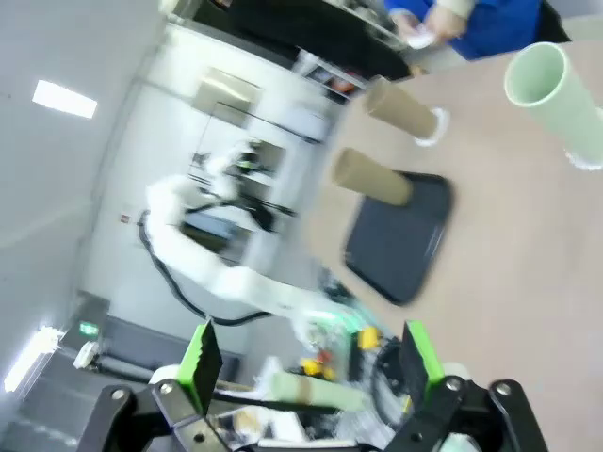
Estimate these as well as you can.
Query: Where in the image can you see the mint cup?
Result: (555, 95)
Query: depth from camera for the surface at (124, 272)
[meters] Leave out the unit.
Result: 3.95
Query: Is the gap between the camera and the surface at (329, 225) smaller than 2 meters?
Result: Yep.
